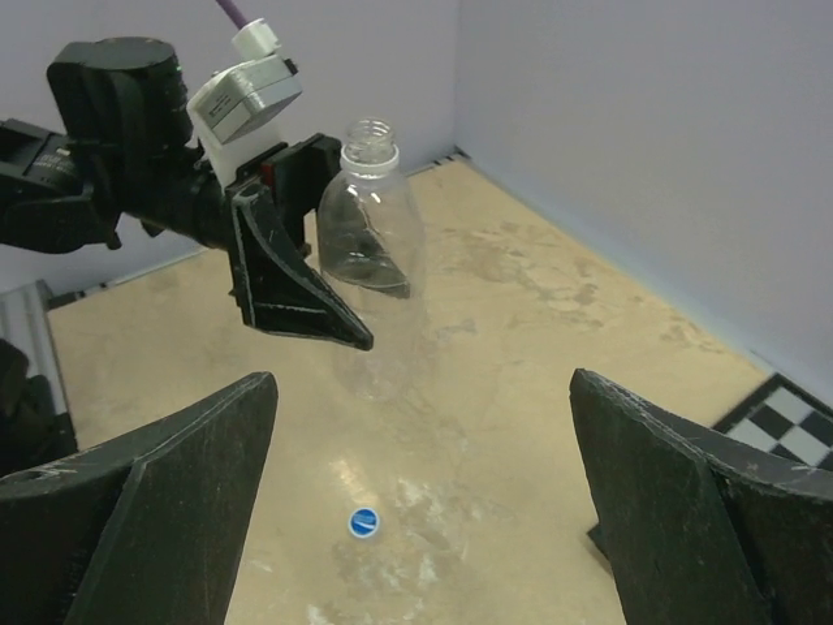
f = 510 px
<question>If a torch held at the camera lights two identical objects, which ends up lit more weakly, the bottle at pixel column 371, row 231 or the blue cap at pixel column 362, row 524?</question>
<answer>the blue cap</answer>
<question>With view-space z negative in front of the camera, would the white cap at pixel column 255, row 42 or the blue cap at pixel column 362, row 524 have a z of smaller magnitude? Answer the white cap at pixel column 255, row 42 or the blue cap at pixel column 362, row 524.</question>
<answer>the white cap</answer>
